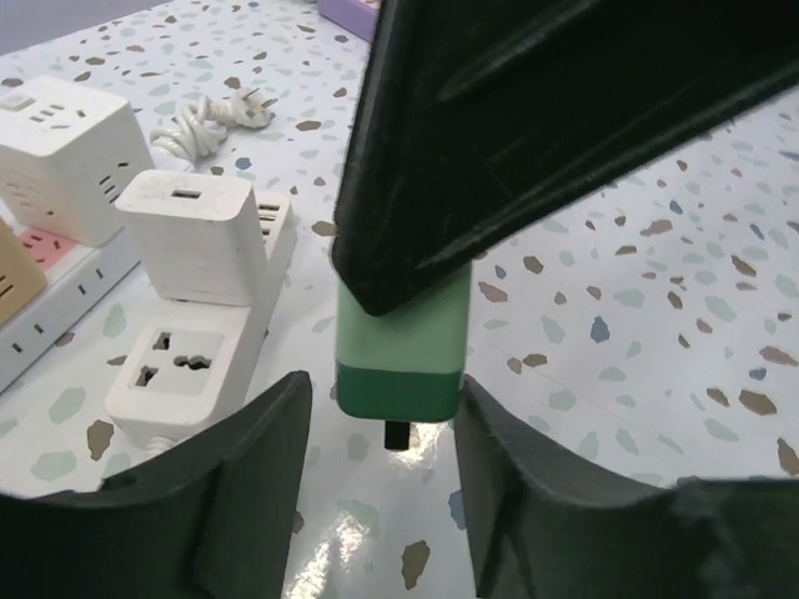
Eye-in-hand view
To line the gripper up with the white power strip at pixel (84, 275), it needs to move 16.7 cm left.
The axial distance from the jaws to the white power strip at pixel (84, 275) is 10.7 cm.
